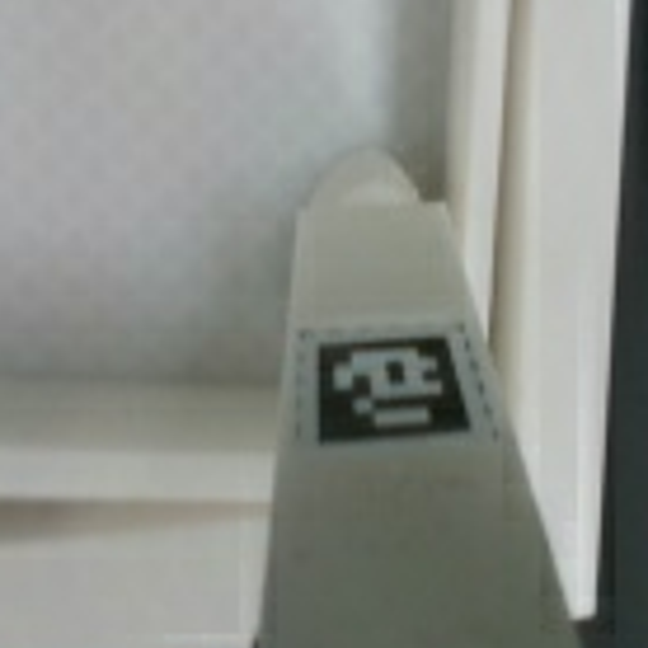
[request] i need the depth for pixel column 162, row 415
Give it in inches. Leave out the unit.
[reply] 7
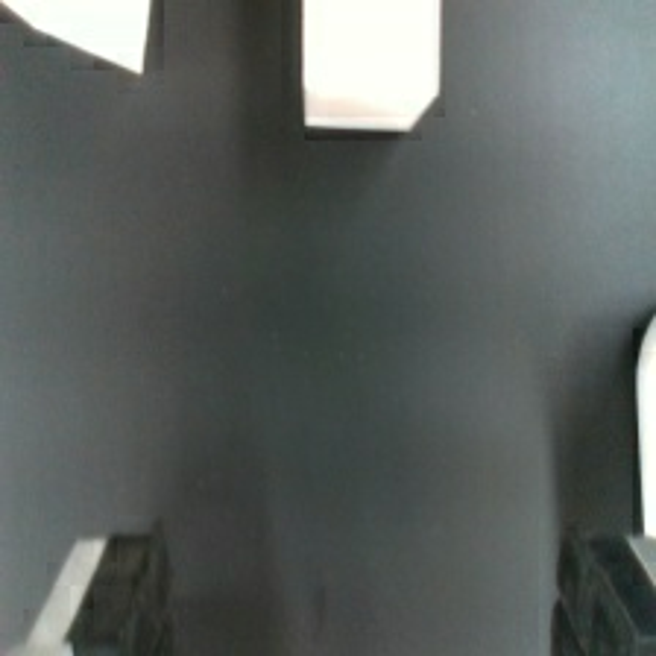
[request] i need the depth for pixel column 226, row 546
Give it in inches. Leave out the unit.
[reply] 5
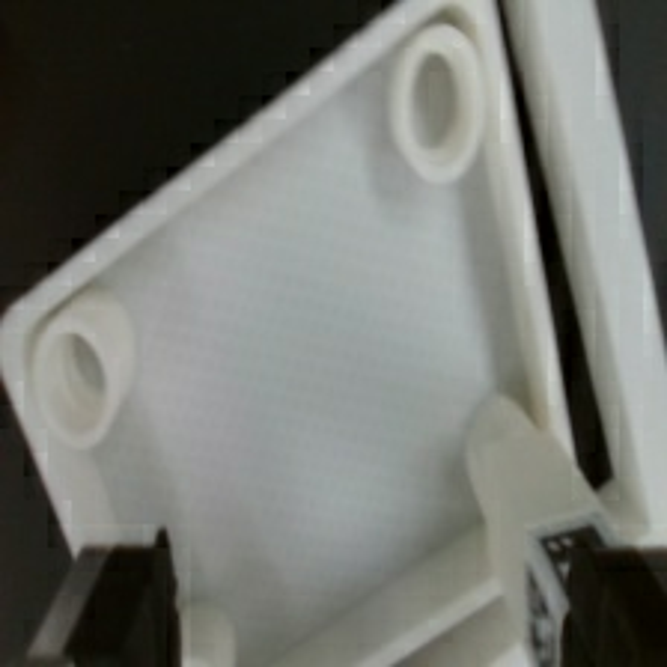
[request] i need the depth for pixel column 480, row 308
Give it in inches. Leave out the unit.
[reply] 9
